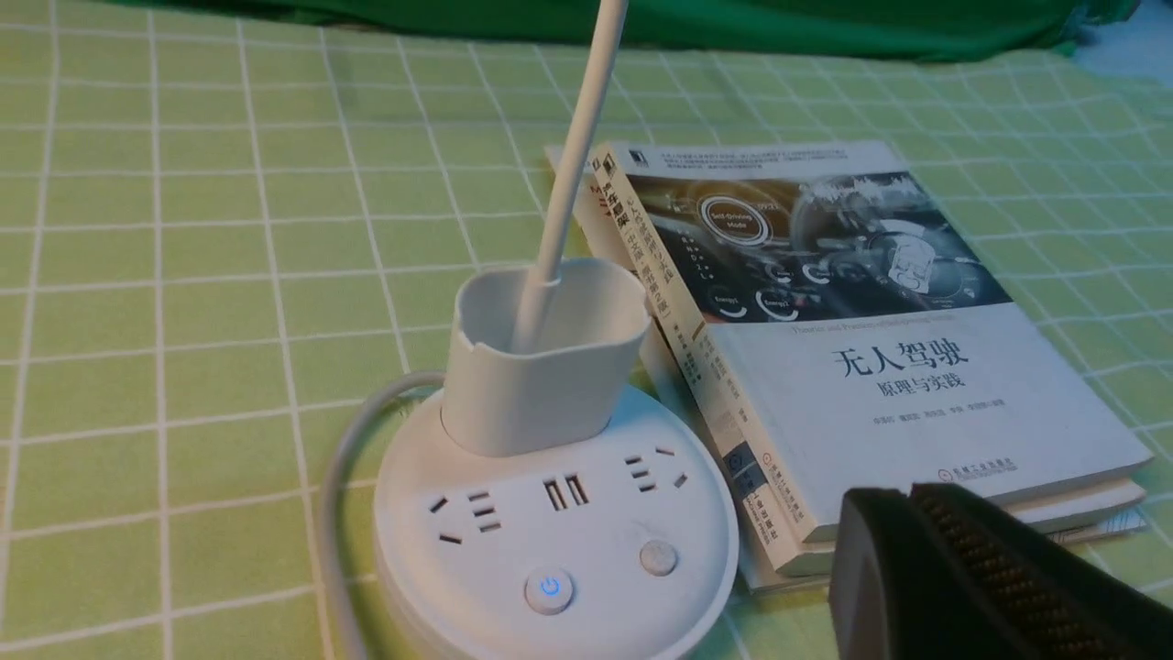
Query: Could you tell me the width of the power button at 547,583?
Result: Close to 1.6 centimetres.
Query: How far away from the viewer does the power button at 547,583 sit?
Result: Around 27.0 centimetres.
